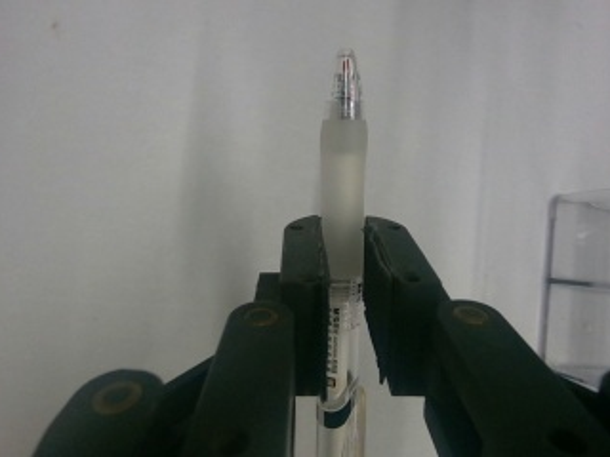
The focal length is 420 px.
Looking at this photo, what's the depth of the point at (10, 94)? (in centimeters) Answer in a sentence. The depth of the point at (10, 94) is 13.0 centimeters.
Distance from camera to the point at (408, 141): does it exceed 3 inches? yes
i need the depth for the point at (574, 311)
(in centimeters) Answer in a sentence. From the lens, the point at (574, 311) is about 20.0 centimeters away.
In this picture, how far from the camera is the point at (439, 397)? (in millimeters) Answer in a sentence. From the viewpoint of this photo, the point at (439, 397) is 69 millimeters away.
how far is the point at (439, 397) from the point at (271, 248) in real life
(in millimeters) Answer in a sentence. Between the point at (271, 248) and the point at (439, 397), the distance is 95 millimeters.
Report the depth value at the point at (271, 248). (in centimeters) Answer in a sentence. The estimated depth of the point at (271, 248) from the camera is 15.5 centimeters.
